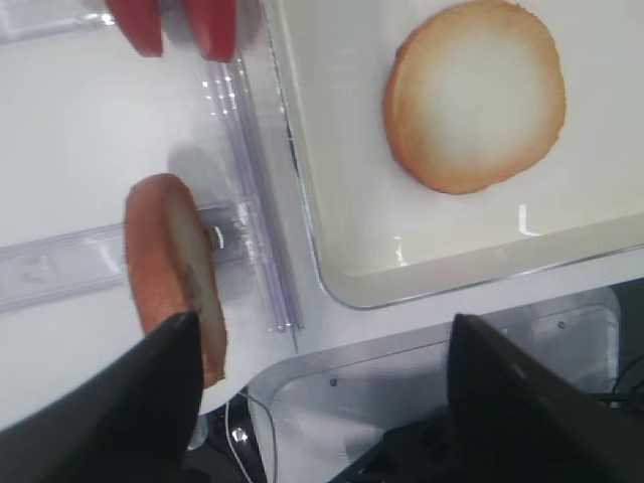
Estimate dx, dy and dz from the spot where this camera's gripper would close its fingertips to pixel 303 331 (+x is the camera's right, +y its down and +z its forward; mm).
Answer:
(-13, 41, 179)

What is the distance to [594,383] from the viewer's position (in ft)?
2.053

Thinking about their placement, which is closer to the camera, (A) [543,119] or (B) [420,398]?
(A) [543,119]

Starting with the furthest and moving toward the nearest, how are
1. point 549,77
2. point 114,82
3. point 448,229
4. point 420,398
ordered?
point 420,398 → point 448,229 → point 549,77 → point 114,82

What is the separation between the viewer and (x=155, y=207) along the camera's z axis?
0.611 ft

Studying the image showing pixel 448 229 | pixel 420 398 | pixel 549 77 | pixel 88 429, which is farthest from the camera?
pixel 420 398

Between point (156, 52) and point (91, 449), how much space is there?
16.1 cm

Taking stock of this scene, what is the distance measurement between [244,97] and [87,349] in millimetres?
168

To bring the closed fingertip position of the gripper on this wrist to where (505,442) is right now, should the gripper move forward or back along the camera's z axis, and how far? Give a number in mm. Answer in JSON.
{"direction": "back", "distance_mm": 31}

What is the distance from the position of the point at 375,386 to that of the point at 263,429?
0.464ft

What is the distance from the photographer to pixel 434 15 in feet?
0.835

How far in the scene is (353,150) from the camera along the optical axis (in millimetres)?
271

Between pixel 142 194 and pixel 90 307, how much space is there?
116 millimetres

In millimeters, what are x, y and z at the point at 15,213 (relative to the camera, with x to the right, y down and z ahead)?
(-157, -3, 254)

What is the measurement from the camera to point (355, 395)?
0.581m

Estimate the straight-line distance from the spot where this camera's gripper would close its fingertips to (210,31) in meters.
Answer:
0.121

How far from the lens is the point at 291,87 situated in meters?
0.255

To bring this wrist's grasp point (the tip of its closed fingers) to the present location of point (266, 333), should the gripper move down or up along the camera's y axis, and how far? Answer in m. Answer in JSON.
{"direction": "down", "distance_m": 0.041}

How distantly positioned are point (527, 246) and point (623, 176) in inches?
2.78

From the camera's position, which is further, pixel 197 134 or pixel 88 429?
pixel 197 134

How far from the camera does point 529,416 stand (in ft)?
0.261

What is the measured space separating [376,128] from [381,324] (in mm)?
123

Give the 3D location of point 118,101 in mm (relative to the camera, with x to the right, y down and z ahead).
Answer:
(-101, -58, 246)

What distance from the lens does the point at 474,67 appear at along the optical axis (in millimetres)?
262

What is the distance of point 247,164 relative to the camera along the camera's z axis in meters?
0.263

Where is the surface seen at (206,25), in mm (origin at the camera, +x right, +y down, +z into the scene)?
(-42, -70, 179)
